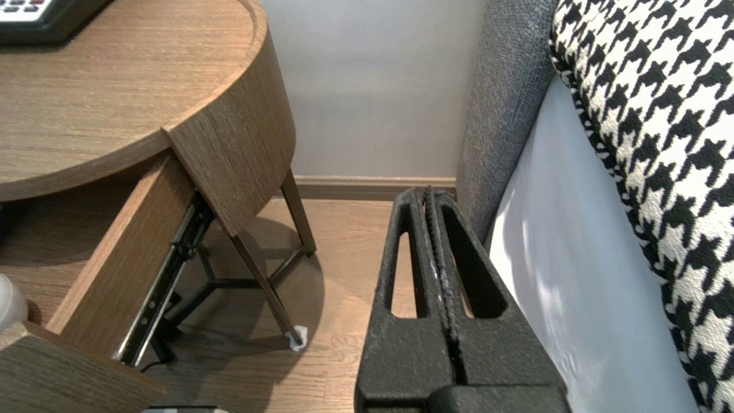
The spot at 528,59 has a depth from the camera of 32.3 cm.
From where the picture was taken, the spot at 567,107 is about 28.7 cm away.
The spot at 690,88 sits 15.1 cm from the camera.
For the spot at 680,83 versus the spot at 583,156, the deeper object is the spot at 583,156.
